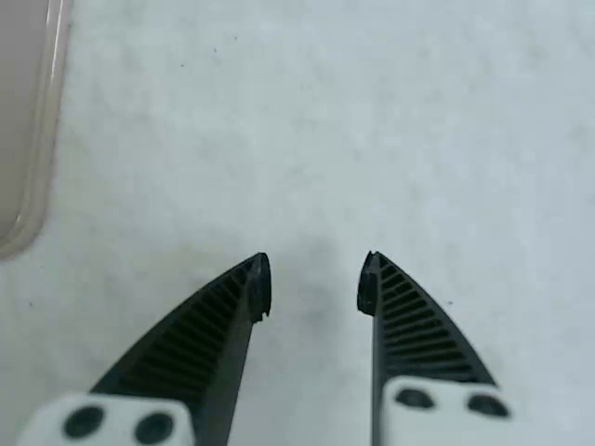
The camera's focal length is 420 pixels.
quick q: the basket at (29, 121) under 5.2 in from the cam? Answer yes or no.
no
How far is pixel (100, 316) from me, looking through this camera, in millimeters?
198
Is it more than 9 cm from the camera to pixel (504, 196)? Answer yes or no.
yes
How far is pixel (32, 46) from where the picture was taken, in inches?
7.1
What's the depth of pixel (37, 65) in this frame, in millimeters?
183
